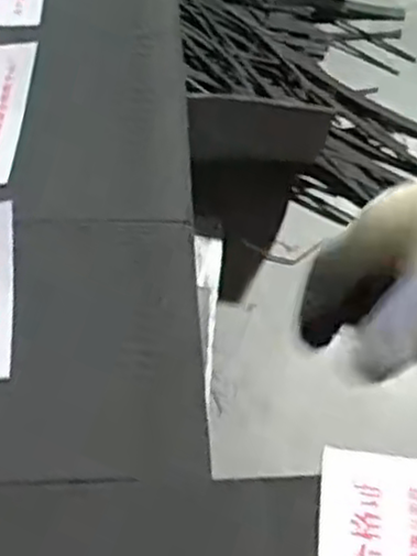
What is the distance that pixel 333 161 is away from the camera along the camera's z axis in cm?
135.4

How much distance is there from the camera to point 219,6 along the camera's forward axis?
1.419 m

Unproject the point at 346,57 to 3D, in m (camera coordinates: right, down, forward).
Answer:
(0.271, -0.432, 1.501)

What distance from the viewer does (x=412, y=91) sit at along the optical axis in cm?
148.8

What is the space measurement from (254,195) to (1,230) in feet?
3.543

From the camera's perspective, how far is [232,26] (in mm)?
1407

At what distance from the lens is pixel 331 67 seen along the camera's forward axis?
1.478 metres

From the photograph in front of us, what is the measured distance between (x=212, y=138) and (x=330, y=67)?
0.307m

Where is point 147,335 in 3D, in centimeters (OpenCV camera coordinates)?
(-2.9, 2.7, 36.9)

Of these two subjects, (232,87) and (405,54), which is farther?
(405,54)

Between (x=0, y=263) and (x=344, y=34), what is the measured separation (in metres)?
1.332

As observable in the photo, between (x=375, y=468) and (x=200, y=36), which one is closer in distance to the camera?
(x=375, y=468)

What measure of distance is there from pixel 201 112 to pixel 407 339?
1061 millimetres

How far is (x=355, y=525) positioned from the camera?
30.4 cm

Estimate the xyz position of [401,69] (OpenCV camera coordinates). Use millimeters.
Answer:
(378, -408, 1507)

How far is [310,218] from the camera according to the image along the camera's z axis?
1.378 metres

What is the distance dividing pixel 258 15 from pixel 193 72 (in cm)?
25.3

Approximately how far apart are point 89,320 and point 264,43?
1.152 metres

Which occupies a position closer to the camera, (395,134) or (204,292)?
(204,292)

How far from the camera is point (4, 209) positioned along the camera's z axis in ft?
1.105

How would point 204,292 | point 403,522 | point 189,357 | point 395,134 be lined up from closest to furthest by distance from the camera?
1. point 403,522
2. point 189,357
3. point 204,292
4. point 395,134

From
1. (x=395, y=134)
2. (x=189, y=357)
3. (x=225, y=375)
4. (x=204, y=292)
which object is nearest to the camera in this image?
(x=189, y=357)

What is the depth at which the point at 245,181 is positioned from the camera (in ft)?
4.542
